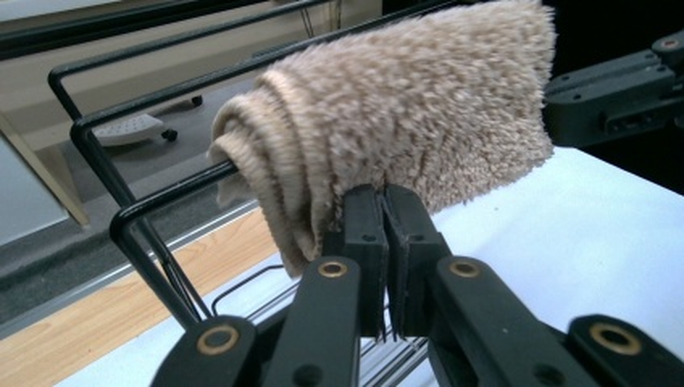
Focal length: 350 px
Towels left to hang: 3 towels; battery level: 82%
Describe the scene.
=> A fluffy beige towel is folded by a black wire rack, with black gripper fingers in front of it. Another black mechanical arm reaches in from the right. Below are a white surface and a strip of wood, with a grey floor behind.
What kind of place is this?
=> An indoor room, likely an office or lab
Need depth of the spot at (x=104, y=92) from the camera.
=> 43.9 in
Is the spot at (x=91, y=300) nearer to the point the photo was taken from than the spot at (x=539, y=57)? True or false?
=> false
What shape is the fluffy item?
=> It is roughly rectangular, with folded layers at one end.
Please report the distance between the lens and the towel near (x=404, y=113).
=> 4.7 in
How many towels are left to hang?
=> 3 towels
